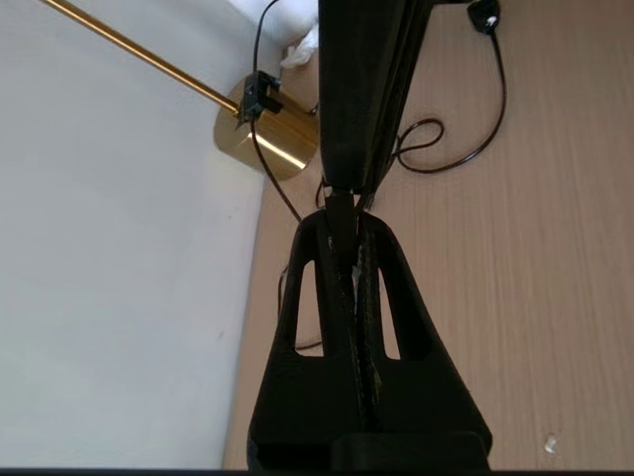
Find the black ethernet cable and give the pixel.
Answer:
(281, 192)

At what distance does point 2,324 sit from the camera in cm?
40.7

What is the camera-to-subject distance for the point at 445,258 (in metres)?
0.425

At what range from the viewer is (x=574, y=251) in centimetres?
34.7

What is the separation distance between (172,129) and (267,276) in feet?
0.790

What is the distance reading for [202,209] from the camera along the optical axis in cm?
59.8

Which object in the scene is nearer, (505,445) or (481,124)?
(505,445)

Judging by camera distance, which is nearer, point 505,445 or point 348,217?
point 348,217

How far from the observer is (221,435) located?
0.535m

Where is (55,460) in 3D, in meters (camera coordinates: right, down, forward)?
(-0.253, 0.216, 0.408)

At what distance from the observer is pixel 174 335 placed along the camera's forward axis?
0.524m

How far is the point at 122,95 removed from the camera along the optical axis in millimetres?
557

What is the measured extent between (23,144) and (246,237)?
29.7cm

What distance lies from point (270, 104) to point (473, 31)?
0.256 m

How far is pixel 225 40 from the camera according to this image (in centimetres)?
70.7

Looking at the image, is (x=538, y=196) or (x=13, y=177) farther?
(x=13, y=177)

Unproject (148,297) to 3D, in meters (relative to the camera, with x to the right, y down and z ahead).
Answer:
(-0.202, 0.071, 0.513)

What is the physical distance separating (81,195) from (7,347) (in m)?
0.178
